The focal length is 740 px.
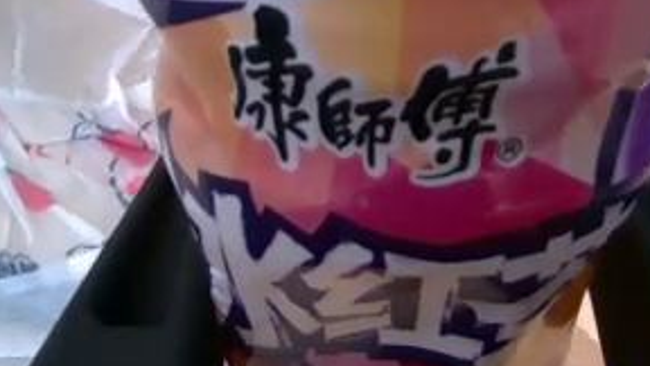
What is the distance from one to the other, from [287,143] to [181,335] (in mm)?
26

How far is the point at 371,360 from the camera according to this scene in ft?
0.276

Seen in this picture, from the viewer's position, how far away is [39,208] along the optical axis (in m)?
0.365

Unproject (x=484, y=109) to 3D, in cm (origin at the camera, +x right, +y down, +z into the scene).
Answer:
(1.4, -0.6, 6.3)

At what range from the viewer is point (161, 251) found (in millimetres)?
92

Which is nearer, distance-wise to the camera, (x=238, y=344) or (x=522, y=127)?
(x=522, y=127)

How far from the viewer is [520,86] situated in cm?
6.2

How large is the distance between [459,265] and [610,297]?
0.124 feet

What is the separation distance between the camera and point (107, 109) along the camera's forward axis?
44.7 centimetres

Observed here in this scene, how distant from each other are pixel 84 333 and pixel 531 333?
0.050 m

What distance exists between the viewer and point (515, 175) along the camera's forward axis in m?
0.068

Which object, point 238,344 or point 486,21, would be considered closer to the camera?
point 486,21

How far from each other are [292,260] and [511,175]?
0.076ft

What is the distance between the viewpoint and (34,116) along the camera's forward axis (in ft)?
1.363

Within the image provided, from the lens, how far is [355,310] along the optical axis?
78 millimetres

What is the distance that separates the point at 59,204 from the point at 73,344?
1.035 ft

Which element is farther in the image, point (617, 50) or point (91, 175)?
point (91, 175)

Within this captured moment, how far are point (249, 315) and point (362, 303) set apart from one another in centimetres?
1.4

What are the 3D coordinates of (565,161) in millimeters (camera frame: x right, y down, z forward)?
(22, -2, 69)

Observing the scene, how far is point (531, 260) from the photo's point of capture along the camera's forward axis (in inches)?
3.02

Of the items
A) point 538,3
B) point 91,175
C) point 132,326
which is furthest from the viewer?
point 91,175

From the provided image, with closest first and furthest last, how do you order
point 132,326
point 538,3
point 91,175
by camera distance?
1. point 538,3
2. point 132,326
3. point 91,175

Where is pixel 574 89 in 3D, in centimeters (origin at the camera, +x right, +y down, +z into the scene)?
(2.2, -0.8, 6.3)
